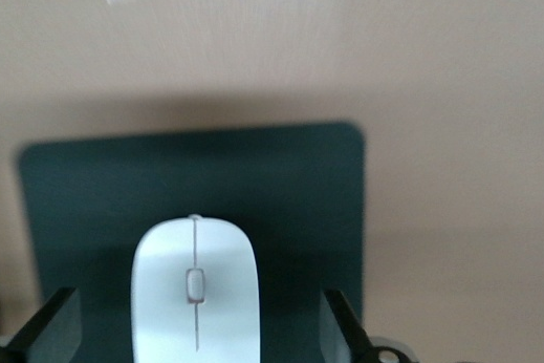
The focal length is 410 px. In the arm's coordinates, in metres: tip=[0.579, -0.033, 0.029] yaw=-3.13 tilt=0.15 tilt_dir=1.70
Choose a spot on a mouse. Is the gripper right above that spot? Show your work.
Mouse: at (194, 282)
Where the gripper would land: (202, 276)
Offset right in the picture: about -0.003 m
Offset up in the picture: about -0.002 m
Picture right, in the arm's axes = (cos(yaw), sin(yaw)) = (cos(-3.13), sin(-3.13)) = (-1.000, -0.012)
Picture up, in the arm's axes = (-sin(yaw), cos(yaw)) = (0.012, -1.000)
Move = offset right * picture right + offset up * picture up = -0.003 * (-1.000, -0.012) + (-0.002) * (0.012, -1.000) = (0.003, 0.002) m
New position = tip + move = (0.579, -0.033) + (0.003, 0.002) = (0.582, -0.031) m
Length of the move = sqrt(0.003^2 + 0.002^2) = 0.004 m
Lined up (within 0.02 m)? 0.004 < 0.02, so yes
